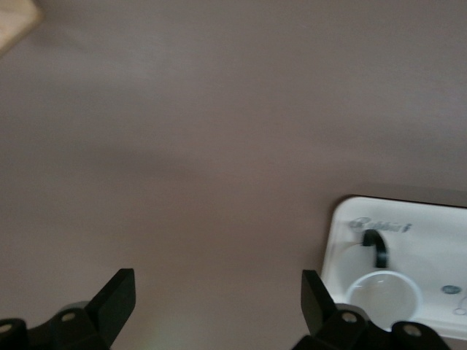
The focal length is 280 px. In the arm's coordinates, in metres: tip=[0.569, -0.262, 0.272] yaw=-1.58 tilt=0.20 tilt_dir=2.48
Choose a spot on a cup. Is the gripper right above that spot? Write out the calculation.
Cup: at (387, 294)
Going straight down, the gripper lands at: (251, 173)
Error right in the picture ≈ 0.203 m
Error up in the picture ≈ -0.172 m
Picture right, in the arm's axes = (cos(yaw), sin(yaw)) = (cos(-1.58), sin(-1.58)) = (-0.009, -1.000)
Picture up, in the arm's axes = (-sin(yaw), cos(yaw)) = (1.000, -0.009)
Move = error right × picture right + error up × picture up = 0.203 × (-0.009, -1.000) + (-0.172) × (1.000, -0.009) = (-0.174, -0.201) m
New position = tip + move = (0.569, -0.262) + (-0.174, -0.201) = (0.395, -0.463) m
Distance to move = √((-0.174)² + (-0.201)²) = 0.266 m
Lined up (within 0.02 m)? 0.266 ≥ 0.02, so no
